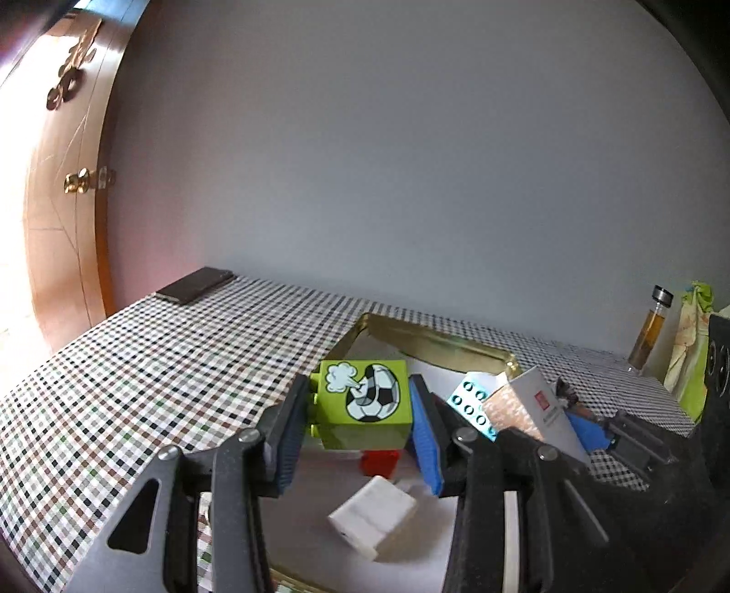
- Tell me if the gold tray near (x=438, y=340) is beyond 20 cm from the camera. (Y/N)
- Y
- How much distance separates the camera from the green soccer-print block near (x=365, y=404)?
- approx. 10.4 cm
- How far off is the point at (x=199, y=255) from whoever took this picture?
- approx. 53.3 cm
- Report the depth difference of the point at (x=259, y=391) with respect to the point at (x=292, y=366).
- approx. -4.6 cm
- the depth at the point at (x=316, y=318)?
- approx. 40.2 cm
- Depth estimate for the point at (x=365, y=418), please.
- approx. 10.0 cm
